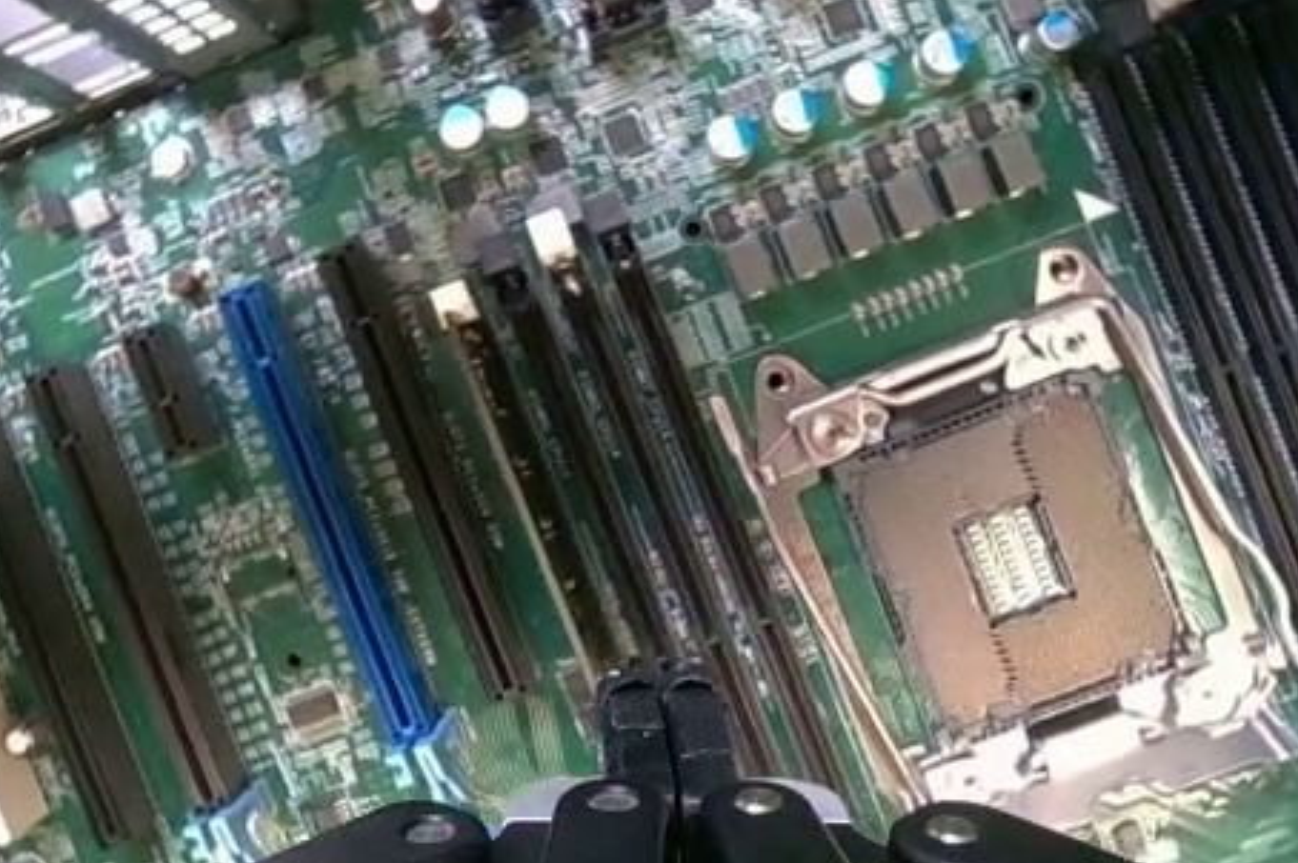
Operator: Width across the empty processor socket, please. Answer in a sentence.
Robot: Measured across, the empty processor socket comes to 4.8 cm.
Operator: Looking at this photo, what's the depth of the empty processor socket? Answer in a sentence.
Robot: In this image, the depth of the empty processor socket is roughly 21.1 cm.
